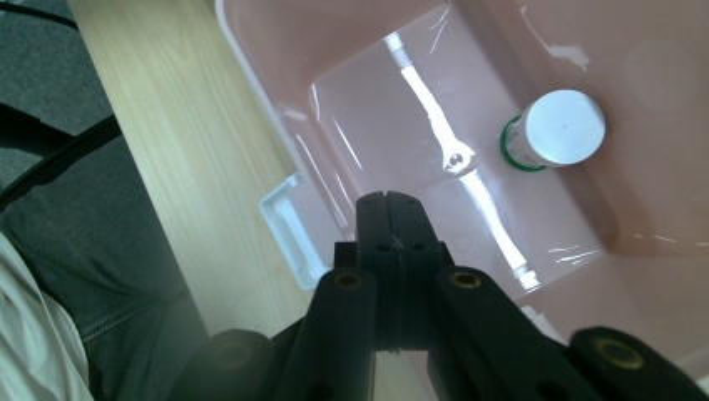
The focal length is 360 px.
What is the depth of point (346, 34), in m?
0.237
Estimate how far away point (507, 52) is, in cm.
24.9
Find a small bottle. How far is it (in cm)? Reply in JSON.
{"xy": [552, 137], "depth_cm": 19.1}
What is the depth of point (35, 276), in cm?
34.8
